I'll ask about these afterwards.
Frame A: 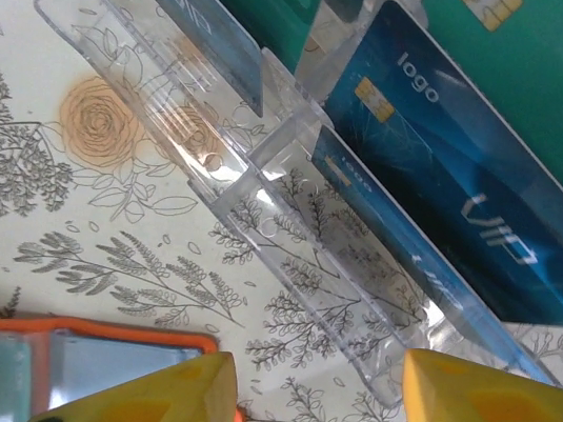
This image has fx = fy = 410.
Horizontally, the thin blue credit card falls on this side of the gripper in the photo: right
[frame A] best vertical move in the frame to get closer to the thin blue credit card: up
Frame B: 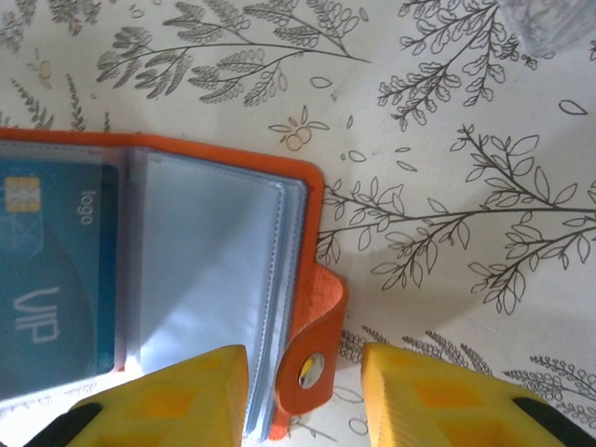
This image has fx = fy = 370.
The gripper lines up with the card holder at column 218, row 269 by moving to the left.
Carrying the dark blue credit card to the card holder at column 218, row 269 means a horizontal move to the right in the frame.
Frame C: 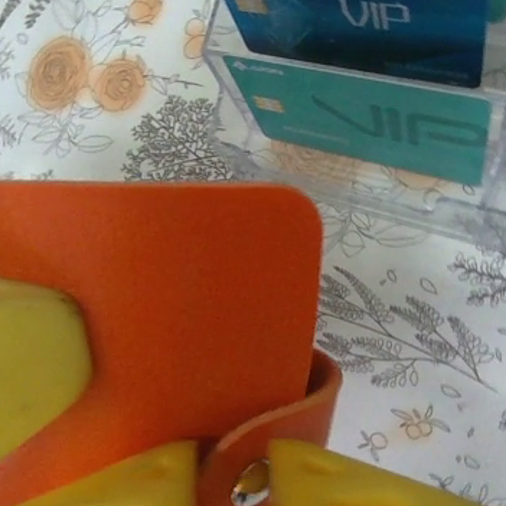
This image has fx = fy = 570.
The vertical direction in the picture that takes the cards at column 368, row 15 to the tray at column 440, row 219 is down.
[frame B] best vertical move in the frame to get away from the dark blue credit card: down
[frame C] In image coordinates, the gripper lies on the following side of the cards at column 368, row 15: left.
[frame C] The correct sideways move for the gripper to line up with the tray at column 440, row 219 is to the right.
